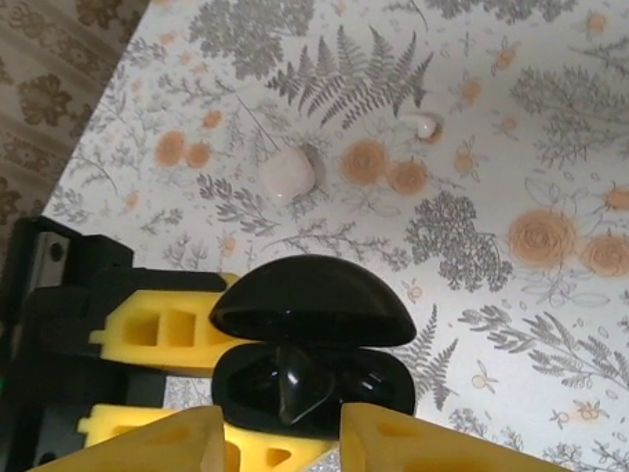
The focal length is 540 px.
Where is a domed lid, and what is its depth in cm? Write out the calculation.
Location: (306, 300)
Edge pixels: (220, 299), (402, 302)
Apparent span = √((402 - 220)² + (302 - 299)²) = 182 px
True span ≈ 4.1 cm
Distance = focal length × true span / apparent span = 540 × 4.1 / 182 = 12.2 cm
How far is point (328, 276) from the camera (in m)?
0.120
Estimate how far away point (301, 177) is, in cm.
45.0
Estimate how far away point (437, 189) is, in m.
0.407
